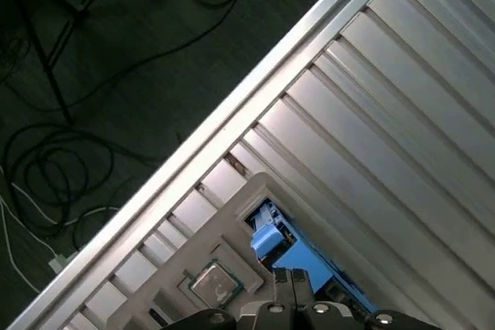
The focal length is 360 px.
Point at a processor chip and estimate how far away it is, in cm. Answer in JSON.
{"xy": [215, 285], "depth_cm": 32.4}
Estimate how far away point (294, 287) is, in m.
0.136
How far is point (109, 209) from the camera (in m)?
1.169
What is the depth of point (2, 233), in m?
1.166
